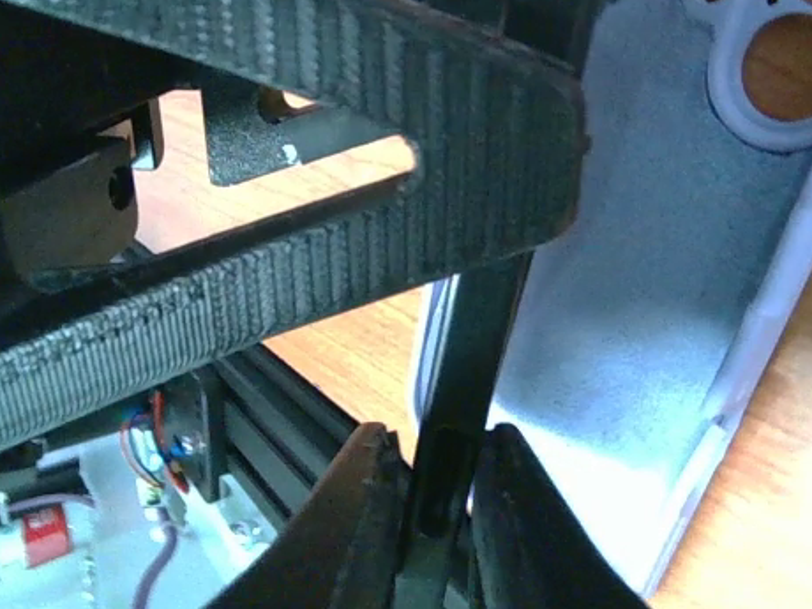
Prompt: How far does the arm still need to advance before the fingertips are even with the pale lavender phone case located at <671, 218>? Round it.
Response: 4 centimeters

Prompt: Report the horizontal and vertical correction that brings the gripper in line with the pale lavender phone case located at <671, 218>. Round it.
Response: 4 centimeters right / 1 centimeter up

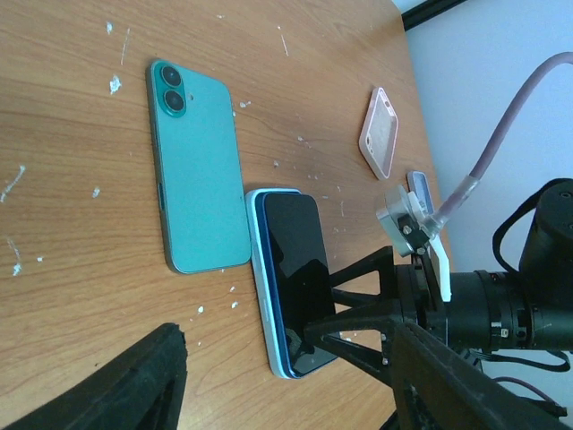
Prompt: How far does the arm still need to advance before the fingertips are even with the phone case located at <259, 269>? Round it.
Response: 16 centimeters

